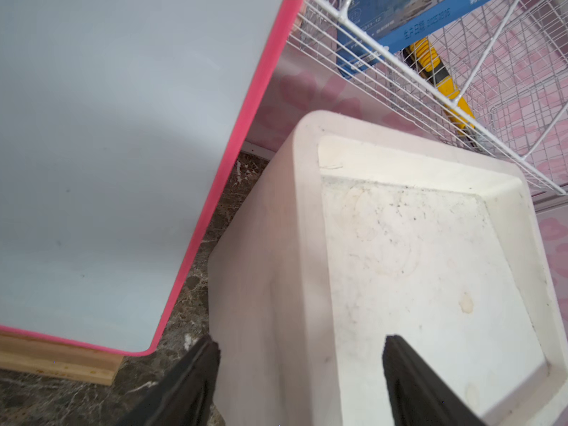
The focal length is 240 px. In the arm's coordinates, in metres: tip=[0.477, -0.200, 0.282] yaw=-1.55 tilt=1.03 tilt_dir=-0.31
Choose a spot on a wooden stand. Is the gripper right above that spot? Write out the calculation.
Wooden stand: pixel (97, 361)
Spot straight below the gripper: (293, 347)
Offset right in the image: about -0.095 m
Offset up in the image: about -0.012 m
Image right, in the arm's axes = (cos(yaw), sin(yaw)) = (cos(-1.55), sin(-1.55)) = (0.021, -1.000)
Image up, in the arm's axes = (-sin(yaw), cos(yaw)) = (1.000, 0.021)
Move = offset right * image right + offset up * image up = -0.095 * (0.021, -1.000) + (-0.012) * (1.000, 0.021) = (-0.014, 0.095) m
Goal = tip + move = (0.477, -0.200) + (-0.014, 0.095) = (0.463, -0.105) m
Distance to move = sqrt((-0.014)^2 + 0.095^2) = 0.096 m
Lined up (within 0.02 m)? 0.096 >= 0.02, so no
